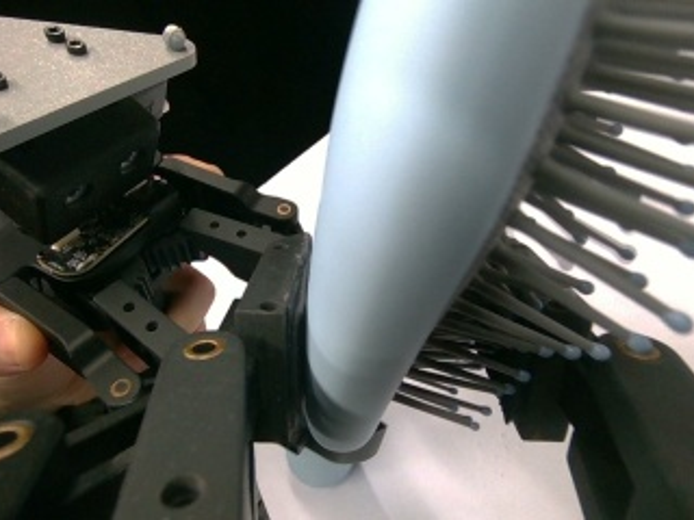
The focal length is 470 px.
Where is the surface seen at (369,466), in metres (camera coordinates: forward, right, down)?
(0.203, 0.010, 0.090)

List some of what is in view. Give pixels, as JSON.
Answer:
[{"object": "bristles", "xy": [599, 317]}]

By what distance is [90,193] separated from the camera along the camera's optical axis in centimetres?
14.1

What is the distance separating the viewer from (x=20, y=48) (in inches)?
5.28

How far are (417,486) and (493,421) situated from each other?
40mm

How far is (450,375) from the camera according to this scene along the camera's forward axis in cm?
9.3

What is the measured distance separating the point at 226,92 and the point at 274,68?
4.70 inches

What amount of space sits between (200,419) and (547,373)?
0.056 metres

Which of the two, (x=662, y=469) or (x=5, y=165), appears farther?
(x=5, y=165)

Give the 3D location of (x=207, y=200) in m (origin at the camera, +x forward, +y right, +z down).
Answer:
(0.186, -0.055, -0.023)

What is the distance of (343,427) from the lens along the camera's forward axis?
0.289 ft

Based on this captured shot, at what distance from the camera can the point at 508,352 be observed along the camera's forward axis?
8.3 cm

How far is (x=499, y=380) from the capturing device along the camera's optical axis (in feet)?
0.286

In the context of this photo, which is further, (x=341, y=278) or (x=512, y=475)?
(x=512, y=475)

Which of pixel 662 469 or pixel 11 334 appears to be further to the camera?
pixel 11 334

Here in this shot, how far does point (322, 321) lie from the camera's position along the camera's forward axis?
7.1 cm

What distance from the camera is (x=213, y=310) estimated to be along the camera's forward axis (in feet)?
1.168

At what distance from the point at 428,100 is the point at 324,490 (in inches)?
7.87
